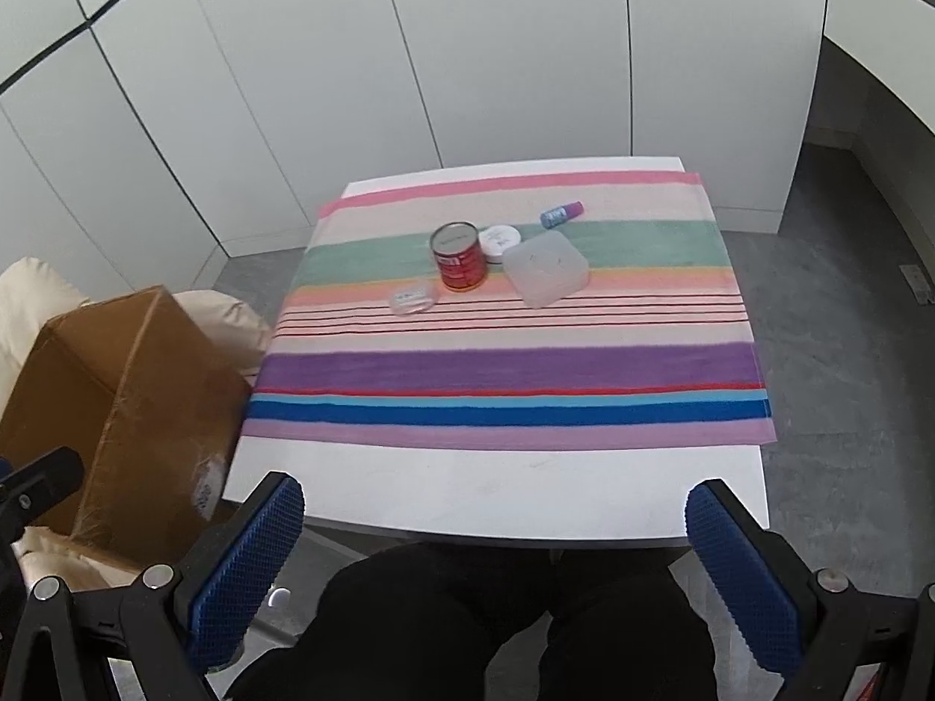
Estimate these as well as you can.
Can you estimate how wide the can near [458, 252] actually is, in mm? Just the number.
50
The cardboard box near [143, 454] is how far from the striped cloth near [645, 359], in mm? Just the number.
487
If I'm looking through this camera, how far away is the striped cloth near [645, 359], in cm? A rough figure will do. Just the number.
44
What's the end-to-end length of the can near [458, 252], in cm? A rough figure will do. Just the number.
8
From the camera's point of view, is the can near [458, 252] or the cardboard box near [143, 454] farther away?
can
